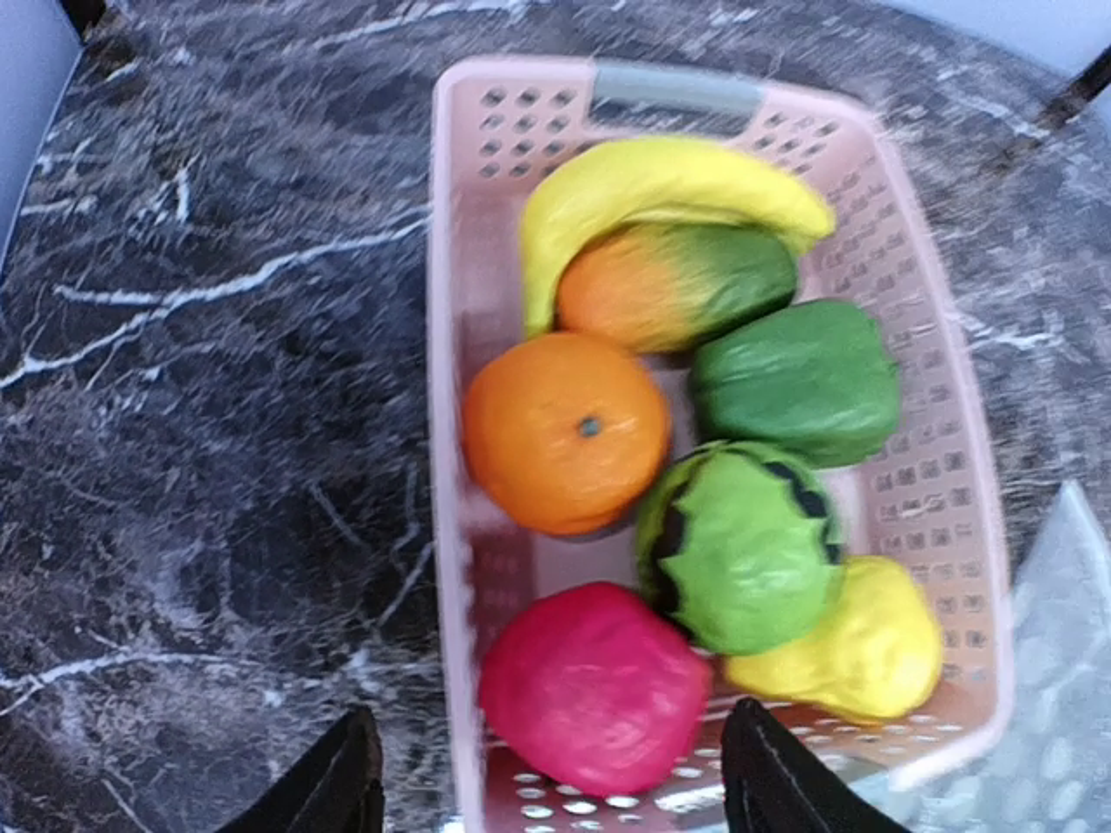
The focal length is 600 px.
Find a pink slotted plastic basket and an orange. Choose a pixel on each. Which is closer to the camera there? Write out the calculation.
Pink slotted plastic basket: at (920, 504), depth: about 22.3 cm
Orange: at (565, 415), depth: about 19.2 cm
Comparison: 19.2 < 22.3
Closer to the camera: orange
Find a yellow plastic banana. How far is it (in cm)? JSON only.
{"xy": [653, 177], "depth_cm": 22.6}
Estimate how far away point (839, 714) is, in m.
0.20
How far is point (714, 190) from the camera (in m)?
0.24
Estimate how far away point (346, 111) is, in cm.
30.1
